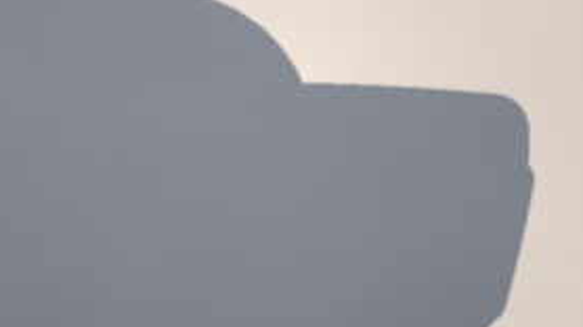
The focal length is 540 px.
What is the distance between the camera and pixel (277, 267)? About 13 centimeters.
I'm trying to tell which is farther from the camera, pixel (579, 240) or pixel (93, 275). Pixel (579, 240).
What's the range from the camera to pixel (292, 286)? About 13 centimeters.
